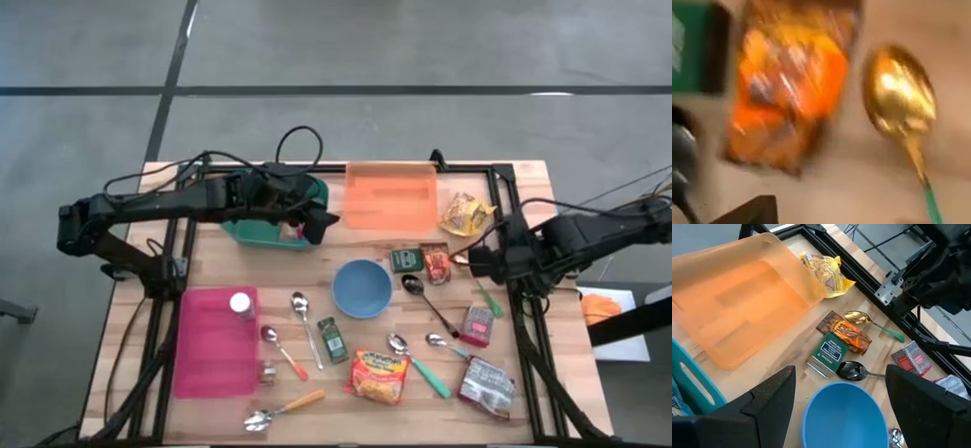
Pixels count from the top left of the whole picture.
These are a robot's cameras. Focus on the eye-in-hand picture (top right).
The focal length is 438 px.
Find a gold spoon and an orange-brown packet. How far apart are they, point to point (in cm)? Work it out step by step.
Gold spoon: pixel (904, 107), depth ≈ 25.8 cm
Orange-brown packet: pixel (784, 75), depth ≈ 26.1 cm
Offset in the image plane ≈ 7.4 cm
Depth offset = 26.1 − 25.8 = 0.3 cm
Straight-line distance = √(offset in the image plane² + depth offset²) = √(7.4² + 0.3²) = 7.4 cm
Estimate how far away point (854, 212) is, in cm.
27.7
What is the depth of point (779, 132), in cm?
25.3
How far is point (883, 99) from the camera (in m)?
0.259
